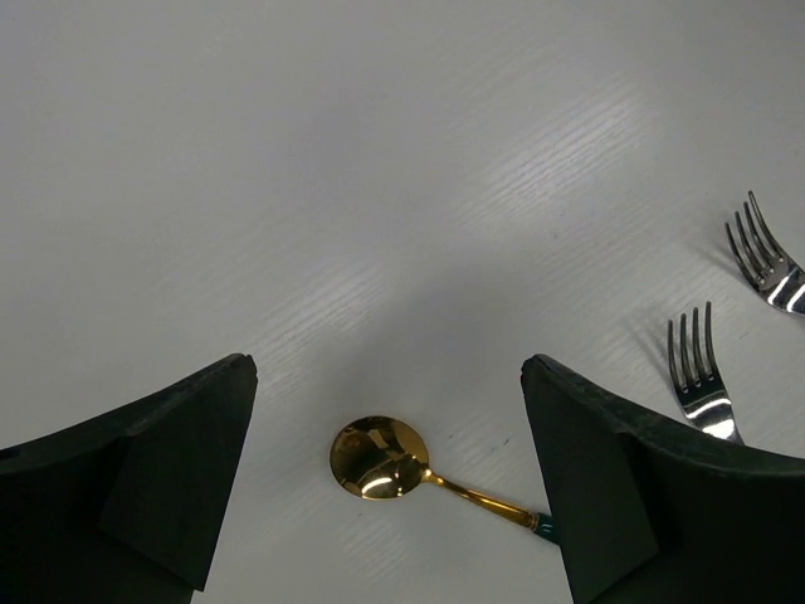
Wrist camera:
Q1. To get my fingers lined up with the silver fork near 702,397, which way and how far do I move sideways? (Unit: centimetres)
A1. right by 14.9 centimeters

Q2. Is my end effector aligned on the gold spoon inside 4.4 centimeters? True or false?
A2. false

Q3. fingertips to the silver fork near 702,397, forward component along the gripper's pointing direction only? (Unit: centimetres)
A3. 3.3 centimeters

